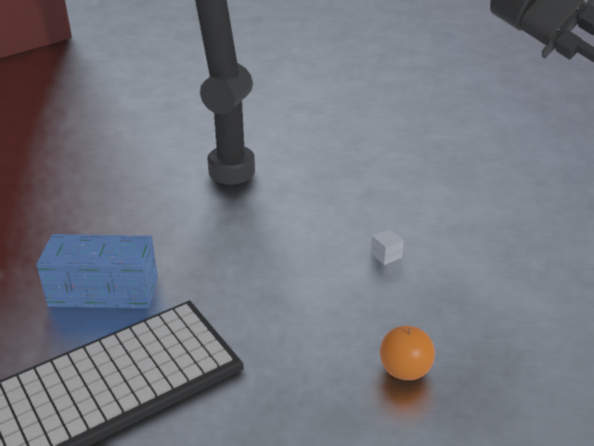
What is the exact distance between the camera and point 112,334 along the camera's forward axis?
83.8cm

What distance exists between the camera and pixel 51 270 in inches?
34.02

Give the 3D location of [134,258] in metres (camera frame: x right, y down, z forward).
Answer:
(-0.198, 0.044, 0.866)

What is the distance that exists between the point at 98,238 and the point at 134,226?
14.4cm

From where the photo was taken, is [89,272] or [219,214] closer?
[89,272]

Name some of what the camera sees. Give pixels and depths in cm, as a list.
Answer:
- cube (387,246): 95.1 cm
- box (98,270): 86.2 cm

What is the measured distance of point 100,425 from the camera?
0.731m

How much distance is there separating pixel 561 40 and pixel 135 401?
2.124ft

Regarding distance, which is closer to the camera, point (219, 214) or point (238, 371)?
point (238, 371)

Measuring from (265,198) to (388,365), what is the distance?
0.406 m

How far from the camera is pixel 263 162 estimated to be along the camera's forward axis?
3.917ft

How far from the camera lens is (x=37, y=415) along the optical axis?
0.741 m

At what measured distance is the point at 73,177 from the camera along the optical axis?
3.790 ft

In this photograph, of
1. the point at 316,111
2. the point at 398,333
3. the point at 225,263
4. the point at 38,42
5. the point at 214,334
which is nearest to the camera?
the point at 398,333

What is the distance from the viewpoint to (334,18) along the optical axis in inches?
69.76

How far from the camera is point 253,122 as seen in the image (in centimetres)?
131.3

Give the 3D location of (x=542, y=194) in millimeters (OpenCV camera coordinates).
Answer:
(384, -44, 1112)

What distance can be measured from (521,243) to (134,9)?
48.85 inches
